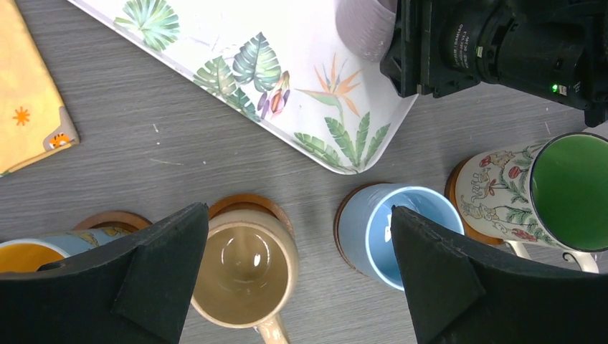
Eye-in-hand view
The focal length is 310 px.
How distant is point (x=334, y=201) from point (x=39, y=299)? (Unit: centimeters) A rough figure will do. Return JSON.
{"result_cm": 32}
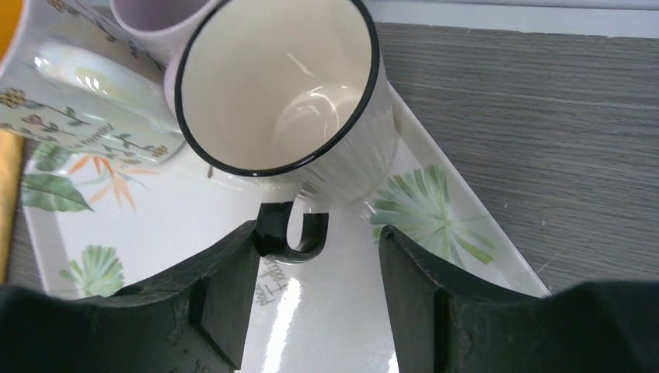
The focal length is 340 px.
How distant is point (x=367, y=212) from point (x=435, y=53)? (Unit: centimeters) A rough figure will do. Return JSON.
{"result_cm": 11}
